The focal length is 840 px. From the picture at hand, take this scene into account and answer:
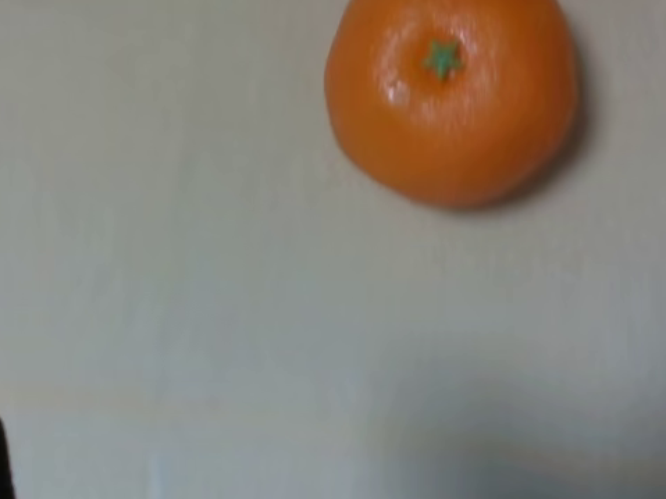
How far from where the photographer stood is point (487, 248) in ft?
0.960

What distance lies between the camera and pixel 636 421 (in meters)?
0.287

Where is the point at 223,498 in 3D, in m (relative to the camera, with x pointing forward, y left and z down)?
(0.303, 0.040, 0.090)

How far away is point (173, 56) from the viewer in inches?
12.02

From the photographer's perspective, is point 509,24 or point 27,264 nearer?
point 509,24

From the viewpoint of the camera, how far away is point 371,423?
297 mm

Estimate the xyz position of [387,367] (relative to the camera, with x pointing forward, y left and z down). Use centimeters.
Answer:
(29.7, -1.9, 4.2)

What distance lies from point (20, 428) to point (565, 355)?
0.198m

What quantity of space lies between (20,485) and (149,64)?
6.36 inches

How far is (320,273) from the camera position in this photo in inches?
11.78

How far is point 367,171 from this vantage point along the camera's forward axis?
0.263 meters

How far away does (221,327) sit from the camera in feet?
0.995

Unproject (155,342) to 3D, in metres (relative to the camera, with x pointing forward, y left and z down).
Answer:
(0.306, 0.065, 0.034)

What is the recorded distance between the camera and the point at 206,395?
0.304 metres

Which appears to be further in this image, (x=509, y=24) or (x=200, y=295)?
(x=200, y=295)

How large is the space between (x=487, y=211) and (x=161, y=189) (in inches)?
4.58

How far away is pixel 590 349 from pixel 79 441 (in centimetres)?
18.5

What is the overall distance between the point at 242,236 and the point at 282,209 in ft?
0.058

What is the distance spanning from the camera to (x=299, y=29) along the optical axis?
30.0 cm

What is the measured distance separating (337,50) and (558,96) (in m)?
0.066
